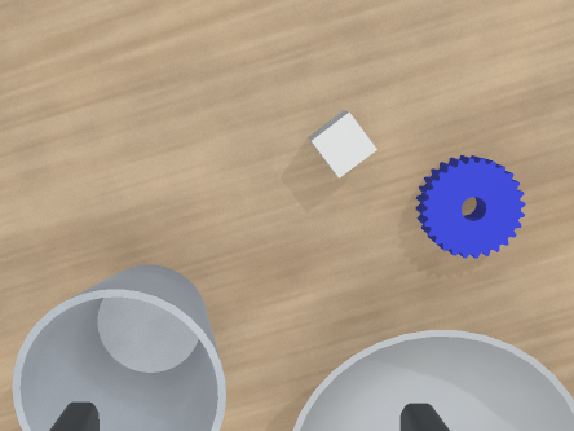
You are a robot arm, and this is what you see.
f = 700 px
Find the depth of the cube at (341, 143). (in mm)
307 mm.

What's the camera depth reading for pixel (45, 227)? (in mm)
328 mm.

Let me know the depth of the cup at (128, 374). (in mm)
334 mm.

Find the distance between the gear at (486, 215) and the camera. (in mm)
323 mm.

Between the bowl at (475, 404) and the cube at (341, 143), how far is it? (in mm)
146 mm.

